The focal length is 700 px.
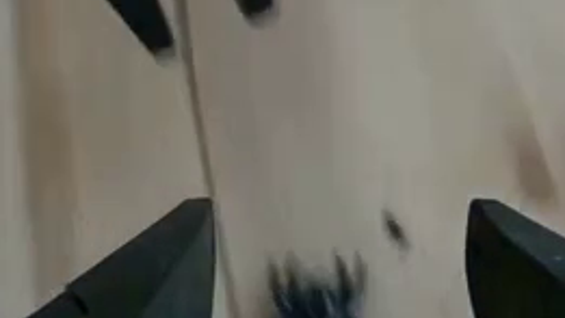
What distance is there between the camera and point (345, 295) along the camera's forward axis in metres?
0.17

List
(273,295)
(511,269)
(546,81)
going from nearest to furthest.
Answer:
(511,269) < (273,295) < (546,81)

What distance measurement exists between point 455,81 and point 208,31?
6.8 cm

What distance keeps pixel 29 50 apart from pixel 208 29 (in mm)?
48

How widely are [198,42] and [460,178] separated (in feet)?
0.26

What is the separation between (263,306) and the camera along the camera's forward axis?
0.553 feet

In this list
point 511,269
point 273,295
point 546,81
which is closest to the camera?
point 511,269

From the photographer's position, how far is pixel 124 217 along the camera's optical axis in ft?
0.57

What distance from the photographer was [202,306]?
0.09 m

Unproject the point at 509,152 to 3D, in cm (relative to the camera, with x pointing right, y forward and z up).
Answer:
(5.9, 18.4, 0.2)

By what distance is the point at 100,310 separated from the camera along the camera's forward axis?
0.07 m

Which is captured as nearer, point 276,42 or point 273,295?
point 273,295

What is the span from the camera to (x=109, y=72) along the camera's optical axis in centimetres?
18.7

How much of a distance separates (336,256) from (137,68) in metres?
0.07

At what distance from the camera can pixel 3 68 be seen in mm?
186

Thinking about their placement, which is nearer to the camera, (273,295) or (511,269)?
(511,269)

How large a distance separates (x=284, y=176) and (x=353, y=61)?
38 millimetres

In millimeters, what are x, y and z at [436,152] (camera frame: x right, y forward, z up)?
(40, 183, 2)

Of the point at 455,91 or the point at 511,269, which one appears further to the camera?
the point at 455,91

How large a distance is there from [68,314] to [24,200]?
11.3 cm

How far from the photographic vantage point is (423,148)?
183 mm

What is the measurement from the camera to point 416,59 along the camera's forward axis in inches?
7.55

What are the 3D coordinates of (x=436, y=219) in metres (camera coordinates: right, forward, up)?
(0.038, 0.177, -0.015)
